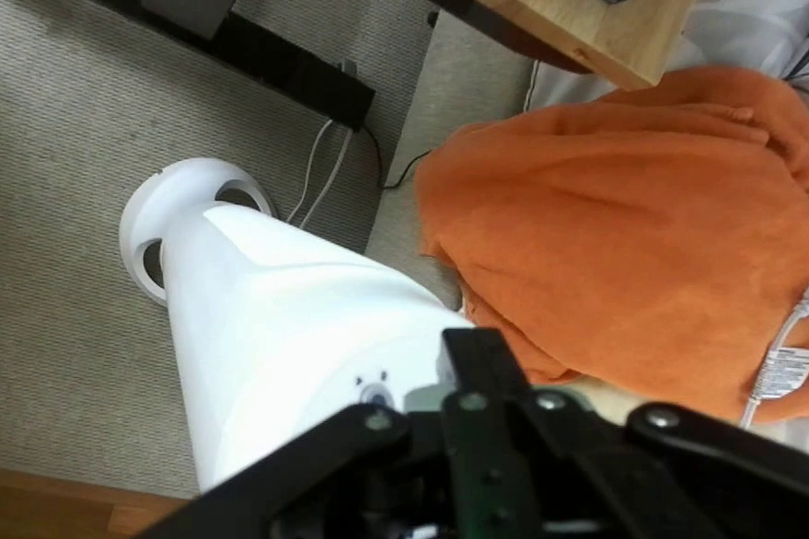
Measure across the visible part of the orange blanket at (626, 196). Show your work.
True size ≈ 28.3 cm
Edge pixels: (527, 113), (779, 325)
Size in the image = √((779 − 527)² + (325 − 113)²) = 329 px
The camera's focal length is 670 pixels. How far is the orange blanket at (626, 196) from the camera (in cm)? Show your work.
Distance from the camera = focal length × true size / size in the image = 670 × 28.3 / 329 = 57.6 cm
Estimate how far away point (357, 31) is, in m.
1.084
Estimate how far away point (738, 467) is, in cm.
10.7
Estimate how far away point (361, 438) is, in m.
0.115
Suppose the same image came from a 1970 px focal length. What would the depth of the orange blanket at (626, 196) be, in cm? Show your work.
Distance from the camera = focal length × true size / size in the image = 1970 × 28.3 / 329 = 169.5 cm
